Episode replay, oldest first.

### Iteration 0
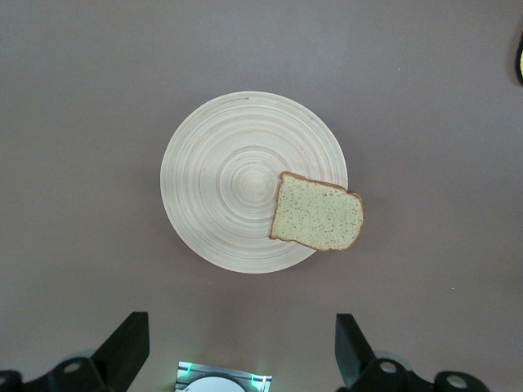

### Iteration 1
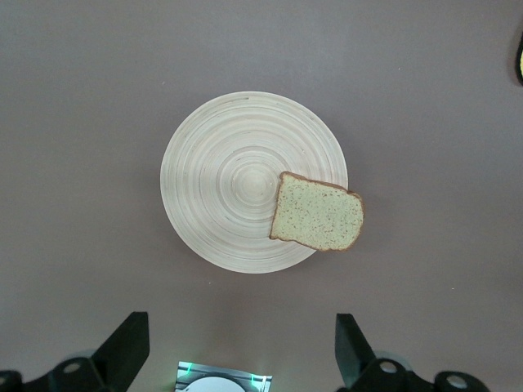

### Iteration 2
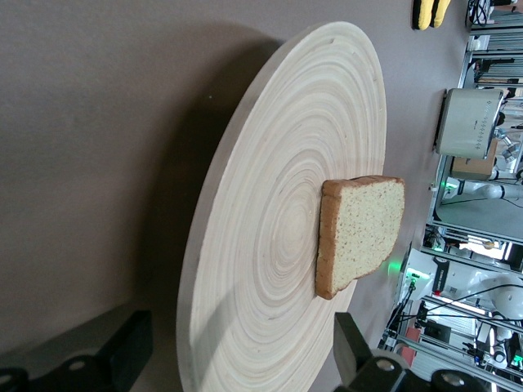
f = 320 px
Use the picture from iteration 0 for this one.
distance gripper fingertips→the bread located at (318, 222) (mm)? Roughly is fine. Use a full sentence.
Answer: The separation between the fingertips and the bread located at (318, 222) measures 362 millimeters.
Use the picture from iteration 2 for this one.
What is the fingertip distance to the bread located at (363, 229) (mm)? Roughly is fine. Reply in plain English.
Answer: Distance from the fingertips to the bread located at (363, 229): 197 millimeters.
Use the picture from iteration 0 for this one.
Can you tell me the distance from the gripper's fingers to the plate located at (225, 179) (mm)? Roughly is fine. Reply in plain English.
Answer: Straight-line range from the fingertips to the plate located at (225, 179): 388 millimeters.
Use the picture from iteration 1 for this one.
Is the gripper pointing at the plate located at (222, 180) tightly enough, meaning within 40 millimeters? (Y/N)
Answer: N
